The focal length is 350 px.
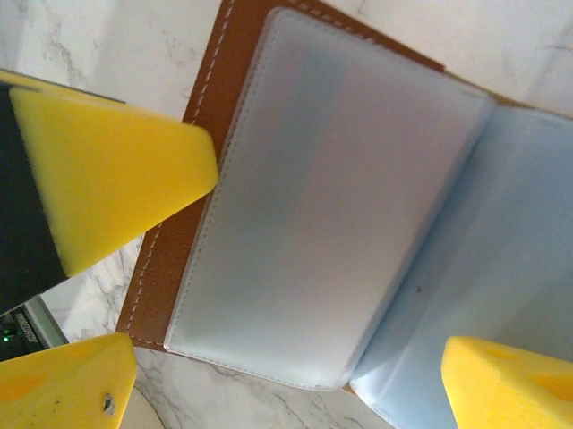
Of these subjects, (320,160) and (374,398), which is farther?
(374,398)

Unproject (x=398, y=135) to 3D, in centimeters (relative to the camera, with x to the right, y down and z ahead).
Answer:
(2.8, -2.0, 8.6)

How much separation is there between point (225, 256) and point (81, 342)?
0.131 ft

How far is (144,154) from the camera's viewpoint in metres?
0.072

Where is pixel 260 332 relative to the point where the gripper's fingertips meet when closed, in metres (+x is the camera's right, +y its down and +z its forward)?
(-0.008, -0.003, 0.008)

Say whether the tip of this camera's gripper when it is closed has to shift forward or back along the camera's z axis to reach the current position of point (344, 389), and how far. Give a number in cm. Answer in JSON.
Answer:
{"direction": "forward", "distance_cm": 2.6}

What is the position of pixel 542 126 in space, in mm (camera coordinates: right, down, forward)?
(61, -22, 84)

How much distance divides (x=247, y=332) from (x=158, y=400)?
13.5 cm

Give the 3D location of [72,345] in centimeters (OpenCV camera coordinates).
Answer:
(-5.1, 3.0, 8.2)

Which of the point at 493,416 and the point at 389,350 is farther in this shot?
the point at 389,350

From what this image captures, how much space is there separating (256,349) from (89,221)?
0.060 meters

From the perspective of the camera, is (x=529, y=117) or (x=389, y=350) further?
(x=389, y=350)

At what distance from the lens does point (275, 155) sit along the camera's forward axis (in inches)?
3.42

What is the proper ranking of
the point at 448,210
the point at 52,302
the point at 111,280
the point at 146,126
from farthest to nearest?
the point at 52,302, the point at 111,280, the point at 448,210, the point at 146,126

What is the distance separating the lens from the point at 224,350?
102mm

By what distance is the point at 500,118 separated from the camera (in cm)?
8.8

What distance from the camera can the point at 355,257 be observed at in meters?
0.096

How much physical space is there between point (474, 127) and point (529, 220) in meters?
0.026

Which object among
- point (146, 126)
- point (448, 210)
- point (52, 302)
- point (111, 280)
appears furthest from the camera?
point (52, 302)

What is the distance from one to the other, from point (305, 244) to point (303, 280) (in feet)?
0.034

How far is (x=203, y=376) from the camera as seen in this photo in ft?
0.574

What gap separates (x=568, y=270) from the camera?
80mm

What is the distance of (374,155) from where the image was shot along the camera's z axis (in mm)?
87

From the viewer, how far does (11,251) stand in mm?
62

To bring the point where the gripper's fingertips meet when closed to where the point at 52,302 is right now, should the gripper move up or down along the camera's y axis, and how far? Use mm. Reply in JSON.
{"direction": "down", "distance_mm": 35}

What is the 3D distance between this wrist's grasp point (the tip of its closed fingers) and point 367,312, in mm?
26

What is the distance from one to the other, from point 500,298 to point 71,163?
101mm
